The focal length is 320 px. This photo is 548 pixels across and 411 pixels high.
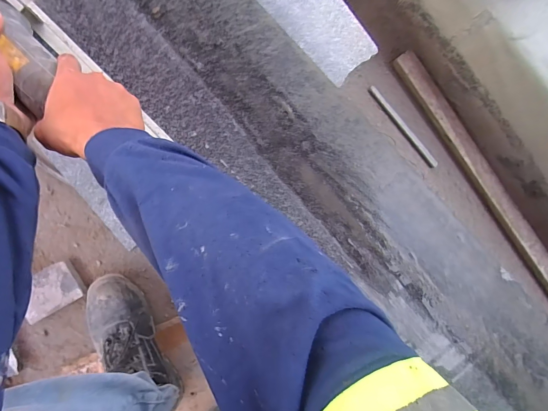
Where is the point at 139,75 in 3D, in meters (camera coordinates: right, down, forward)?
(-0.174, -0.168, 0.409)

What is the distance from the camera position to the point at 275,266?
0.174 meters

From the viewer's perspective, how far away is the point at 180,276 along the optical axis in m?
0.205

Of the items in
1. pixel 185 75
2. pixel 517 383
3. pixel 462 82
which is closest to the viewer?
pixel 185 75

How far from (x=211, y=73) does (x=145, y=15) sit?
0.355ft

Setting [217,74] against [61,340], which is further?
[61,340]

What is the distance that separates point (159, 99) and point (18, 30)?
0.500ft

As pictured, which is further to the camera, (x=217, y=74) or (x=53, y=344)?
(x=53, y=344)

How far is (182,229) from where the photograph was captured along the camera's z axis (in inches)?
8.17

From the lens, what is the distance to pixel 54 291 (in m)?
0.602

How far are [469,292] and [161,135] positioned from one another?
1.569 ft

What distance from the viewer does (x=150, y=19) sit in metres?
0.406

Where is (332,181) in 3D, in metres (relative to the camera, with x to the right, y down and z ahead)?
(0.079, -0.033, 0.430)

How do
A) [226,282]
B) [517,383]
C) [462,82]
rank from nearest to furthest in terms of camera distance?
1. [226,282]
2. [517,383]
3. [462,82]

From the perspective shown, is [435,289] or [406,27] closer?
[435,289]

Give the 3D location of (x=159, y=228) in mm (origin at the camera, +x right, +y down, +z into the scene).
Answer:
(-77, 16, 212)

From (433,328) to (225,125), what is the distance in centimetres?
40.2

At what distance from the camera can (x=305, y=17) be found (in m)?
0.439

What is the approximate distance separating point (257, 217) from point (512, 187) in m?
0.705

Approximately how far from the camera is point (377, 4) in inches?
25.18

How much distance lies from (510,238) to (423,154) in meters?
0.268

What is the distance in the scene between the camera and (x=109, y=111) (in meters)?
0.291

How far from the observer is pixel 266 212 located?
0.208 meters
